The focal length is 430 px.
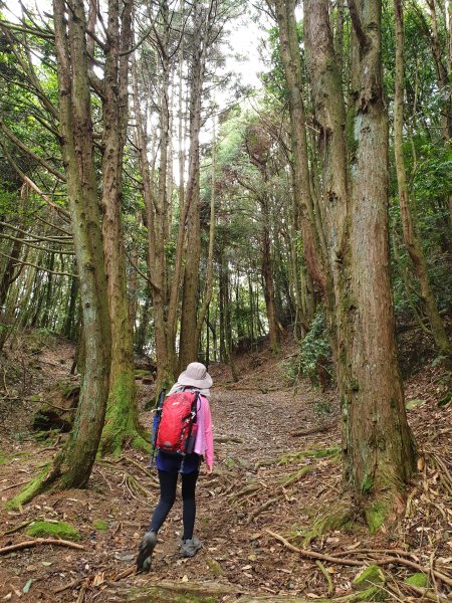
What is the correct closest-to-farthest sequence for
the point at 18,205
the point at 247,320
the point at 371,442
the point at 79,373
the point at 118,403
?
the point at 371,442 → the point at 118,403 → the point at 18,205 → the point at 79,373 → the point at 247,320

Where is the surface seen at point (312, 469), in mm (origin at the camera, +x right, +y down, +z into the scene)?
(1033, 1999, 5090)

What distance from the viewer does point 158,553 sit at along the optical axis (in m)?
3.74

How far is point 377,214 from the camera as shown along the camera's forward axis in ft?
12.4

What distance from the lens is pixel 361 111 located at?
392 cm

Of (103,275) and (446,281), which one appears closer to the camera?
(103,275)

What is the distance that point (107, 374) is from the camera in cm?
484

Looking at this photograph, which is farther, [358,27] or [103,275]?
[103,275]

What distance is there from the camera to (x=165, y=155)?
10773 mm

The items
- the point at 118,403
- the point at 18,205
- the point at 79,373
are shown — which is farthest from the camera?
the point at 79,373

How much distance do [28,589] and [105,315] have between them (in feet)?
8.93

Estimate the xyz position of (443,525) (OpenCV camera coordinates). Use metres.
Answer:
(1.57, 1.61, 3.09)

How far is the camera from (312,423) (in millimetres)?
9039

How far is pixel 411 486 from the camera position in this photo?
3.43 metres

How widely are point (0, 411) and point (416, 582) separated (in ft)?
30.8

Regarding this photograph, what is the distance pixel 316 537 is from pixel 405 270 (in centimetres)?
467

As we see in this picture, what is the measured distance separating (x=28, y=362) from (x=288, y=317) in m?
15.8

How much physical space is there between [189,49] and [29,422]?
1253 cm

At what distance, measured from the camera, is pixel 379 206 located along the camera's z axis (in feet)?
12.4

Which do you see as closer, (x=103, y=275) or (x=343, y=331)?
(x=343, y=331)

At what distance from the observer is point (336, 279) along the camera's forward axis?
4.01 m

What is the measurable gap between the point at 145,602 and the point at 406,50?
39.5 feet

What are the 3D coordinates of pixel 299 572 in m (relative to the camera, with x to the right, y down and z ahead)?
(0.54, 1.99, 3.15)
